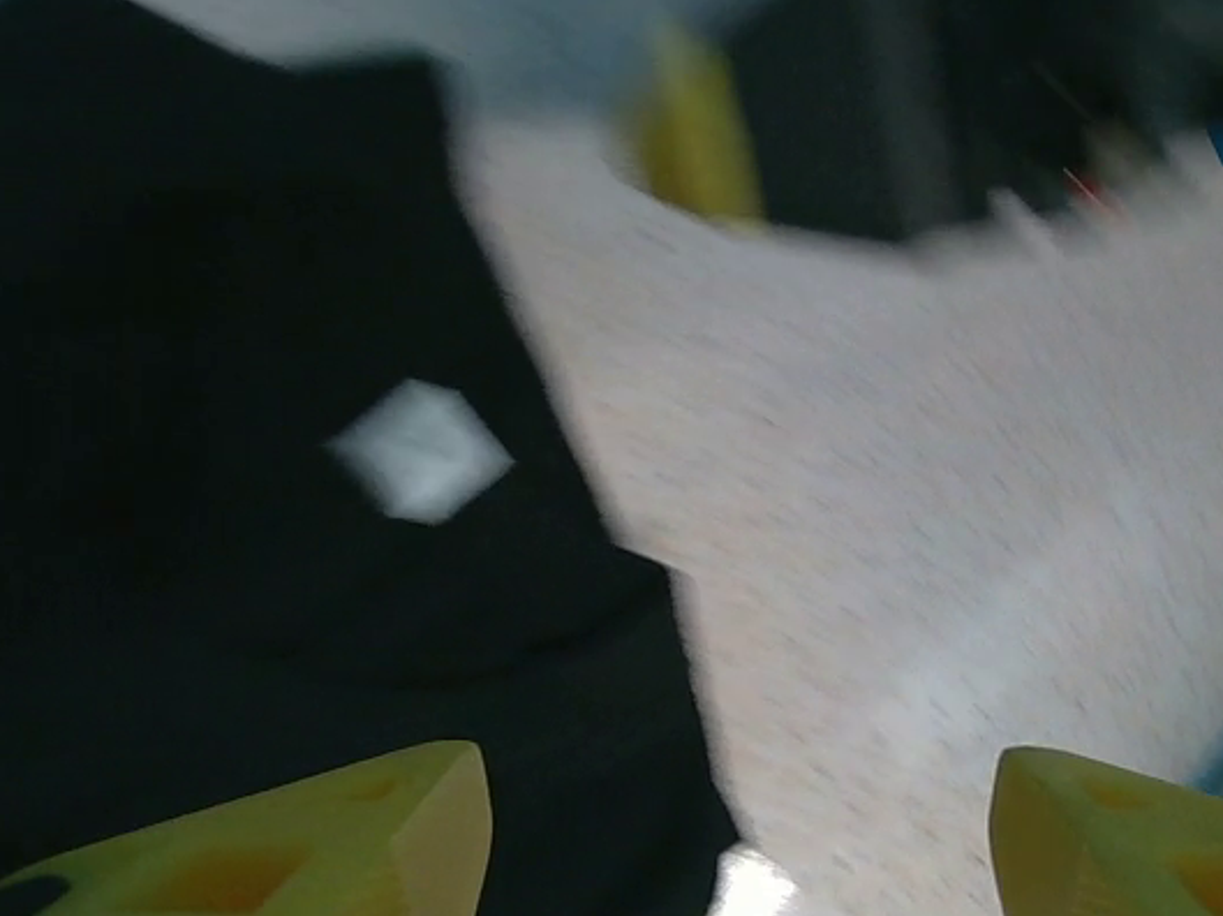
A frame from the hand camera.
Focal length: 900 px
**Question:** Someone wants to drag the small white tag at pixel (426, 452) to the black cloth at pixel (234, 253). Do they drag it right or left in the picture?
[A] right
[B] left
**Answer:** B

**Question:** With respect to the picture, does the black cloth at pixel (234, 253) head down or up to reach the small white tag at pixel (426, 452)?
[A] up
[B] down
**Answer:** B

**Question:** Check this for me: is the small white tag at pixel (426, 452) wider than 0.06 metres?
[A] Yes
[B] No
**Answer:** B

